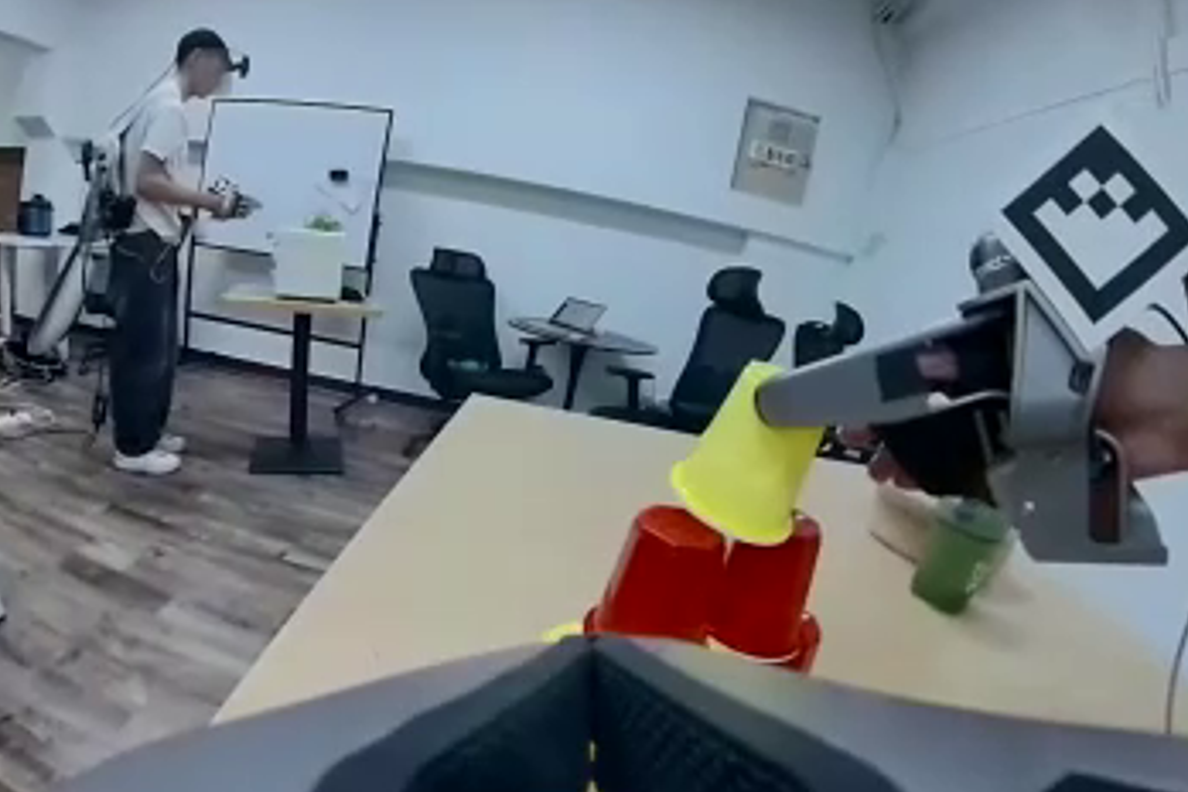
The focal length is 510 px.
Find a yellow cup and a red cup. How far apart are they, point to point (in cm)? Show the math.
Yellow cup: at (739, 479), depth ≈ 23.5 cm
Red cup: at (663, 588), depth ≈ 24.0 cm
Difference in the image plane ≈ 6.5 cm
Depth difference = 24.0 - 23.5 = 0.5 cm
Straight-line distance = √(difference in the image plane² + depth difference²) = √(6.5² + 0.5²) = 6.5 cm
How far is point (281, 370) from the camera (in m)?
3.085
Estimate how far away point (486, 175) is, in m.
2.858
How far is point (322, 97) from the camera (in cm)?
270.0
